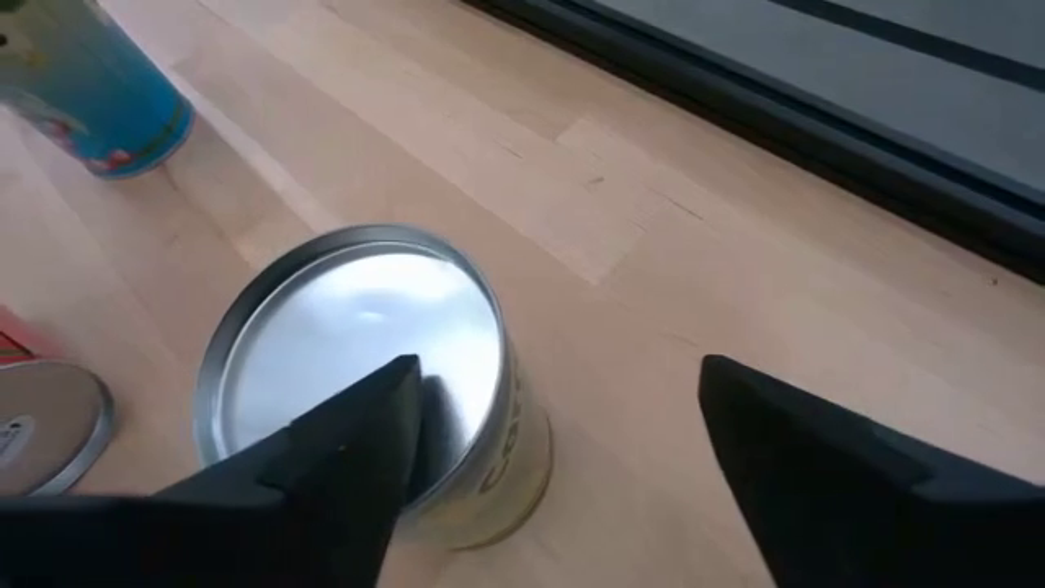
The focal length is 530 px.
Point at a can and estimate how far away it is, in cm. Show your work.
Location: (85, 87)
Edges: (33, 125), (128, 37)
Size in pixels = sqrt((128 - 33)^2 + (125 - 37)^2) = 129 px
Real size ≈ 6.2 cm
Distance = focal length * real size / size in pixels = 530 * 6.2 / 129 = 25.5 cm
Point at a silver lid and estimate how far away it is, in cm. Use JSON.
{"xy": [56, 400], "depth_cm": 19.5}
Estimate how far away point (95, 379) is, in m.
0.206
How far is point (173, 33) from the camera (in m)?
0.348
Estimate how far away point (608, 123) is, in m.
0.255
